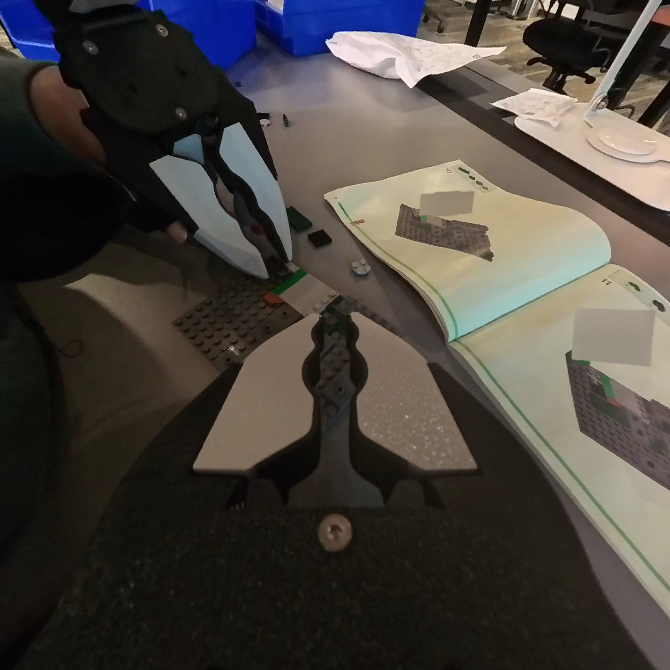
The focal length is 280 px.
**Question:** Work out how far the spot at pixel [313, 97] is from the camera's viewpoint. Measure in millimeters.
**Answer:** 409 mm

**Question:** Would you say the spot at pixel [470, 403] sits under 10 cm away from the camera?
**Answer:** yep

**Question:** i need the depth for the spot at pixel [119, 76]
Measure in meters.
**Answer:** 0.148 m

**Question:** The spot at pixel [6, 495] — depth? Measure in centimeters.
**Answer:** 13.5 cm

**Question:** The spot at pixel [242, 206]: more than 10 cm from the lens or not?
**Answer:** yep

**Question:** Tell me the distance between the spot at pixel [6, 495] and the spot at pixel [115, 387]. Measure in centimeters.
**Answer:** 6.3 cm

